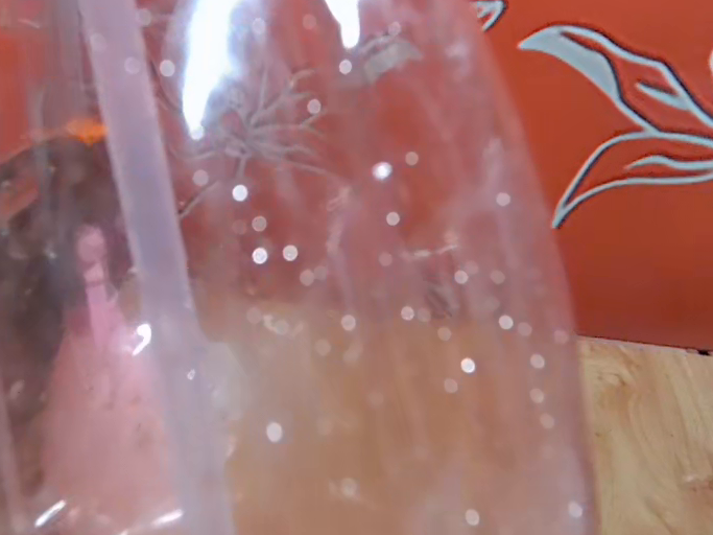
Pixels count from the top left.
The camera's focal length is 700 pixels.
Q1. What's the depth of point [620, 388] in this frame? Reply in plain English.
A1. Depth: 584 mm.

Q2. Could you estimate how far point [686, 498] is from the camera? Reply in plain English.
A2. Approximately 481 mm.

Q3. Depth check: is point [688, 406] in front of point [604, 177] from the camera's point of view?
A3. Yep

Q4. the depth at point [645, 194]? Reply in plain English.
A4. The camera is 681 mm from point [645, 194].

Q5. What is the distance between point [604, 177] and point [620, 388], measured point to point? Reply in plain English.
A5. approx 194 mm

